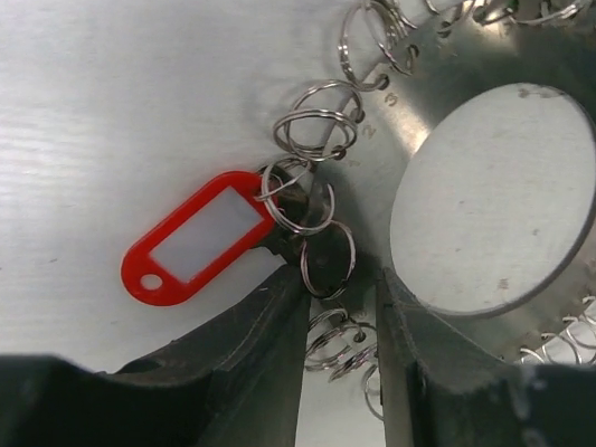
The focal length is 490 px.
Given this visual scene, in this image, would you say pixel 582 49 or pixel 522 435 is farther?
pixel 582 49

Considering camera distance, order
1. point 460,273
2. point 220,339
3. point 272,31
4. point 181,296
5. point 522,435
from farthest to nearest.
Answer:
point 460,273 → point 181,296 → point 272,31 → point 220,339 → point 522,435

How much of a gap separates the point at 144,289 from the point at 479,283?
0.375 feet

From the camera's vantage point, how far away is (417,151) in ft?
0.478

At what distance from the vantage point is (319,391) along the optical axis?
0.569ft

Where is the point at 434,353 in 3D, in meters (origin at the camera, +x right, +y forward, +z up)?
(0.023, 0.078, -0.022)

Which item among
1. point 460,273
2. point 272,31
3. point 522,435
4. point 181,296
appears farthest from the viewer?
point 460,273

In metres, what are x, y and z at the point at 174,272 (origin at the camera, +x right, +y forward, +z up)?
(-0.035, 0.143, -0.014)

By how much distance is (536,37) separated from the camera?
0.139 meters

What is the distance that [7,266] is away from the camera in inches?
5.19

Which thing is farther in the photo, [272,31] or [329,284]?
[329,284]

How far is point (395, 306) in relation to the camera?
0.103m

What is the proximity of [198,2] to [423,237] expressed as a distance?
3.80 inches

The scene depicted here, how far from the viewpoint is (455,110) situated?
144 mm

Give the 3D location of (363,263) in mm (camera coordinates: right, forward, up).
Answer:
(22, 155, -13)

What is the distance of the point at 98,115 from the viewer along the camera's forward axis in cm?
12.3

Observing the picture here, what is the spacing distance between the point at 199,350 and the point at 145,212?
6.2cm

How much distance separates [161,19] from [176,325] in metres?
0.085

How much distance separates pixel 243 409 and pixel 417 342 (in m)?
0.032

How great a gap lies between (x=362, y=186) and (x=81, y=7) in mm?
84

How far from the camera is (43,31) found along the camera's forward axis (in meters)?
0.114

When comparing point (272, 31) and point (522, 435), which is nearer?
point (522, 435)

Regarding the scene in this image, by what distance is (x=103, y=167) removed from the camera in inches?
5.03
